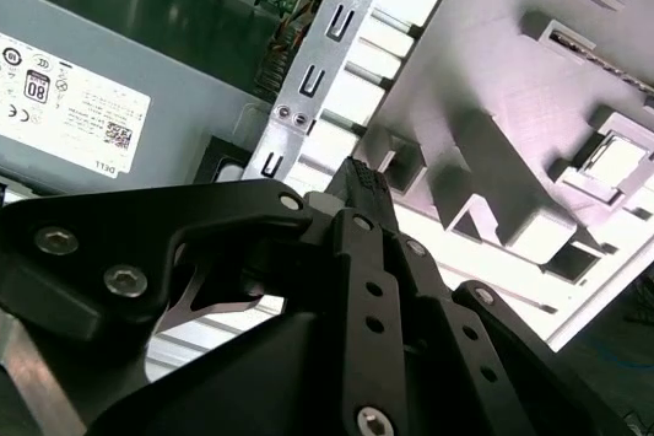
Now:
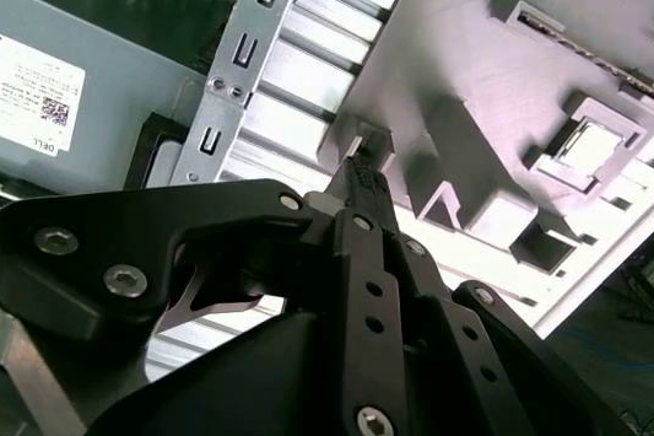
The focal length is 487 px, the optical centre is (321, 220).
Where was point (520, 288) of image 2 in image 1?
[541, 295]
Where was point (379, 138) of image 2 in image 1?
[409, 151]
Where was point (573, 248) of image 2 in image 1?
[597, 258]
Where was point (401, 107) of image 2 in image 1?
[431, 121]
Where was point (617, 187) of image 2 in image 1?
[640, 198]
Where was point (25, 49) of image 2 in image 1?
[93, 77]
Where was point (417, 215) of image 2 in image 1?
[446, 227]
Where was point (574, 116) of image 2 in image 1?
[601, 130]
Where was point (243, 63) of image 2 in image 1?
[309, 92]
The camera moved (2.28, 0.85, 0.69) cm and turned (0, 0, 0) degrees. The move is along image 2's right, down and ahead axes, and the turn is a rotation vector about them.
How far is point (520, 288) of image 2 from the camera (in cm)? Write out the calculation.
In image 1: (541, 295)
Lens distortion: small
Corrected for the turn = (541, 295) rotated by (0, 0, 0) degrees = (541, 295)
Parallax in x = 541 - 520 = 21 px
Pixels from centre = 541 - 321 = 220 px
Depth = (focal length * move right - pixels from centre * move ahead) / parallax = (487 * 2.28 - 220 * 0.69) / 21 = (1110.36 - 151.8) / 21 = 958.56 / 21 = 45.6 cm
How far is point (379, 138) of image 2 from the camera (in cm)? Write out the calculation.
In image 1: (409, 151)
Lens distortion: small
Corrected for the turn = (409, 151) rotated by (0, 0, 0) degrees = (409, 151)
Parallax in x = 409 - 379 = 30 px
Pixels from centre = 409 - 321 = 88 px
Depth = (focal length * move right - pixels from centre * move ahead) / parallax = (487 * 2.28 - 88 * 0.69) / 30 = (1110.36 - 60.72) / 30 = 1049.64 / 30 = 35.0 cm
